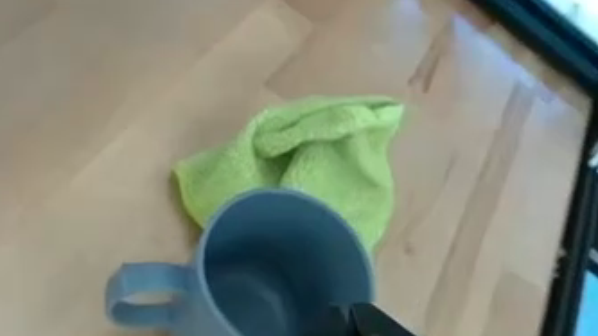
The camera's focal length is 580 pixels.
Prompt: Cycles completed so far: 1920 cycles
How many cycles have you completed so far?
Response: I have completed 1920 cycles so far.

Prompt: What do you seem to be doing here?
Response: Apparently handling or reaching for a mug

Prompt: If I'm looking through this camera, how far away is the grey-blue mug located at (272,288), in centimeters?
Response: 33

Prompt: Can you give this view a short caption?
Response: A grey-blue mug in front of a lime-green cloth on a wooden surface.

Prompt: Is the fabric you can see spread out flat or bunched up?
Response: It is bunched up, with loose folds.

